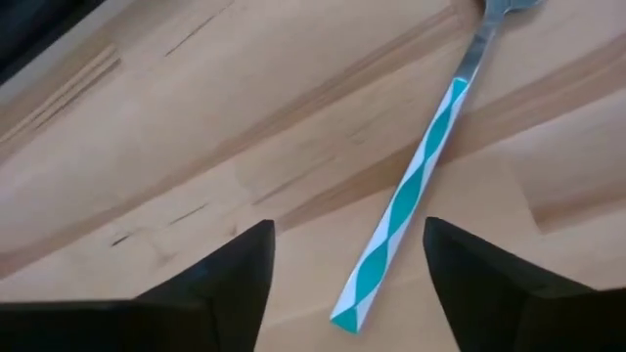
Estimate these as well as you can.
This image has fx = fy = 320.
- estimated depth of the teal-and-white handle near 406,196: 132 millimetres.
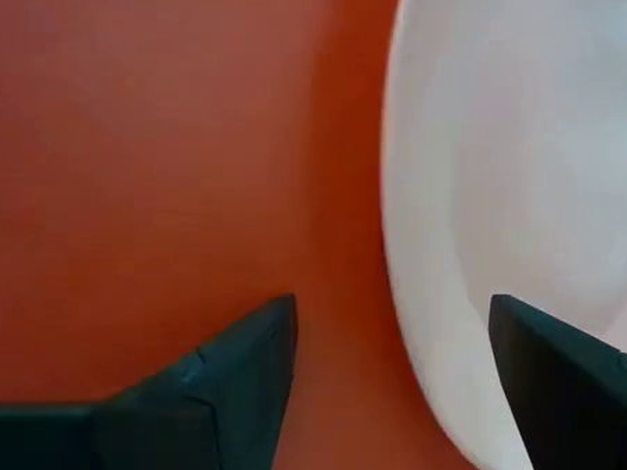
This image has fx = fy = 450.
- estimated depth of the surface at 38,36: 86 millimetres.
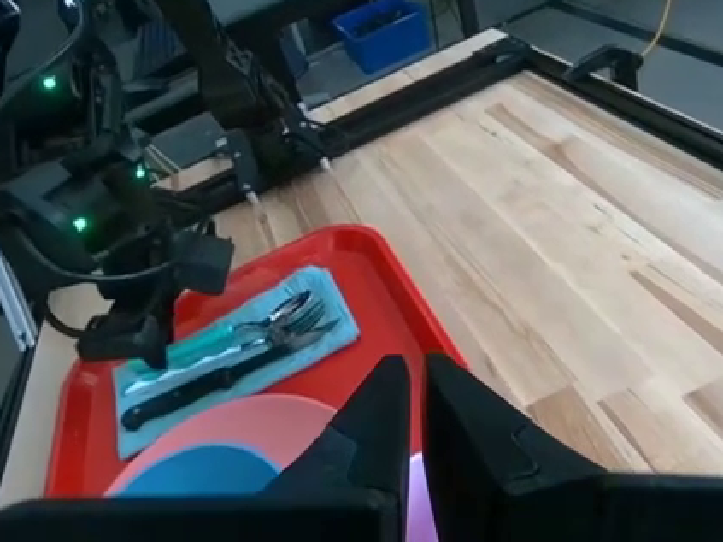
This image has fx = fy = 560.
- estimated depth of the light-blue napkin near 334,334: 498 millimetres.
